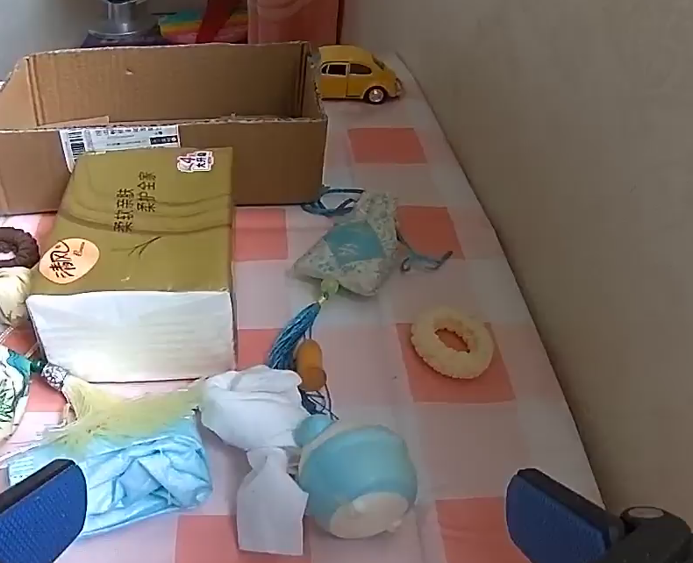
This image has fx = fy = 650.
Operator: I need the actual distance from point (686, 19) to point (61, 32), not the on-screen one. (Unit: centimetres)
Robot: The distance separating point (686, 19) and point (61, 32) is roughly 136.6 centimeters.
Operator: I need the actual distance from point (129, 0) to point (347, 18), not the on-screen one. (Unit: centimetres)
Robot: The distance separating point (129, 0) and point (347, 18) is roughly 47.2 centimeters.
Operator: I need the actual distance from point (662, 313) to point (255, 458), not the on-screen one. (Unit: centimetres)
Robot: The distance separating point (662, 313) and point (255, 458) is roughly 18.5 centimeters.
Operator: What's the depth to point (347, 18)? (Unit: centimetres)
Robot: Point (347, 18) has a depth from the camera of 96.1 centimeters.
